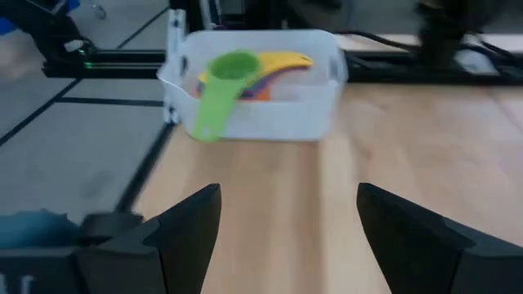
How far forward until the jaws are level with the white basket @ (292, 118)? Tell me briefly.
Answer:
Still 17.9 cm.
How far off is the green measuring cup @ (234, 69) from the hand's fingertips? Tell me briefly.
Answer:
Around 22.8 cm to the green measuring cup.
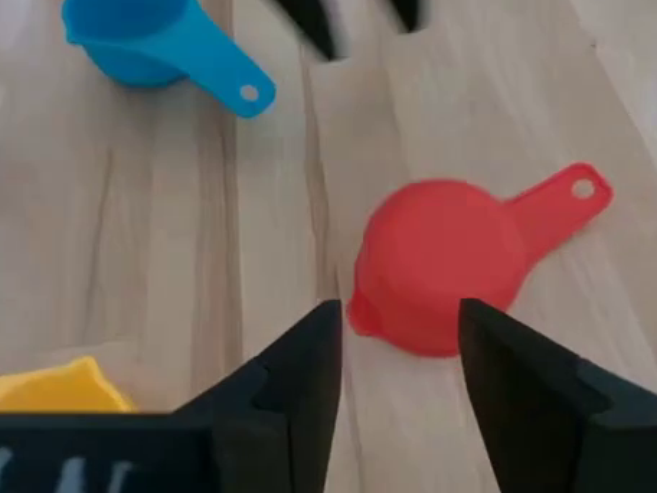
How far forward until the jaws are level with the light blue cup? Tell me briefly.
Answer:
Still 16.5 cm.
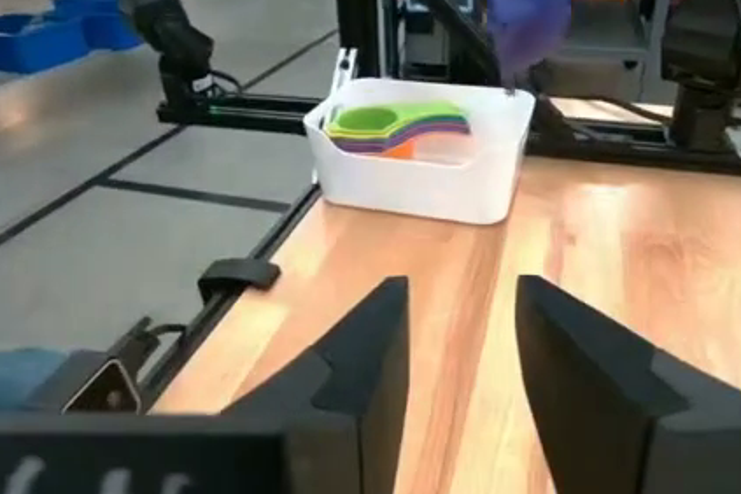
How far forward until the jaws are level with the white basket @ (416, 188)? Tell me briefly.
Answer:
Still 37.0 cm.
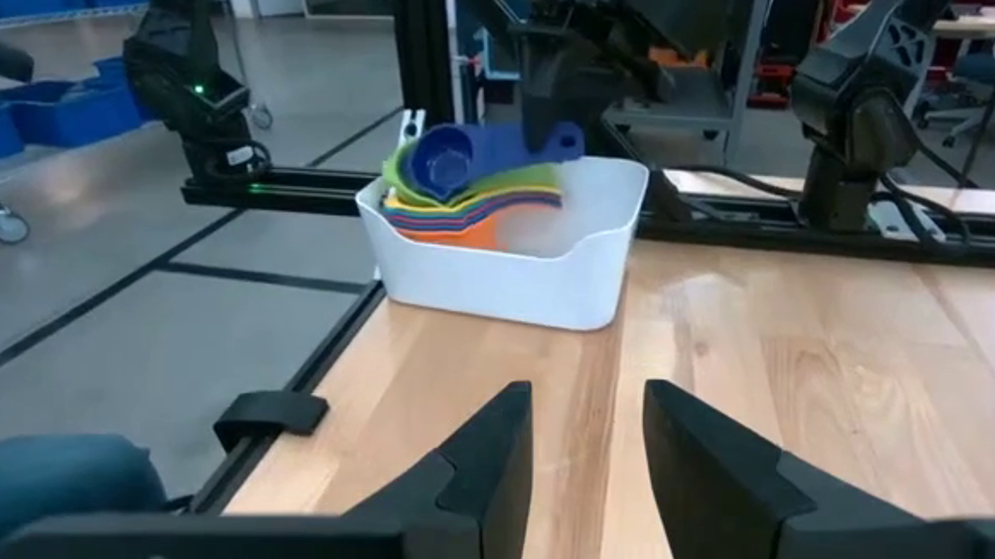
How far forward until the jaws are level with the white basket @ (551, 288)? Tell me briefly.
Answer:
Still 25.8 cm.
